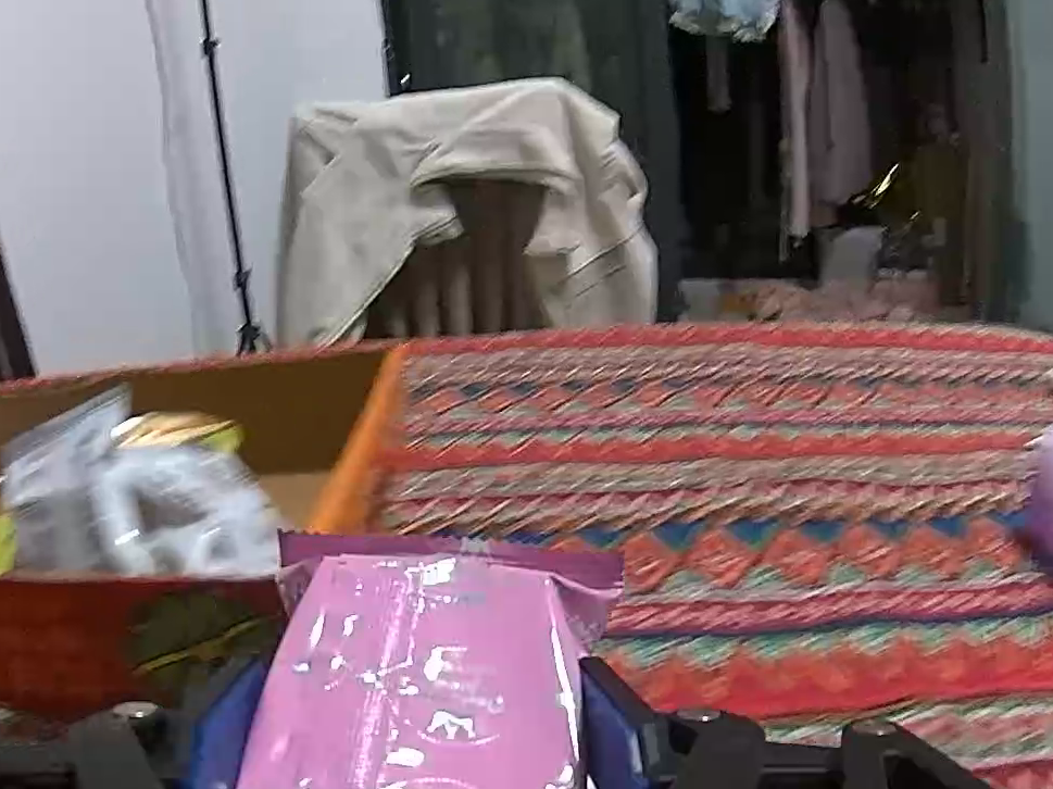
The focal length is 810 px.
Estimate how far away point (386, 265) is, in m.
1.16
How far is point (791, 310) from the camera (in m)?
3.02
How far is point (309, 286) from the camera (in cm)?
117.4
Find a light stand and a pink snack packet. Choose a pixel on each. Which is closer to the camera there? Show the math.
Light stand: at (212, 59), depth ≈ 162.6 cm
Pink snack packet: at (417, 712), depth ≈ 11.5 cm
Depths: 11.5 < 162.6
Closer to the camera: pink snack packet
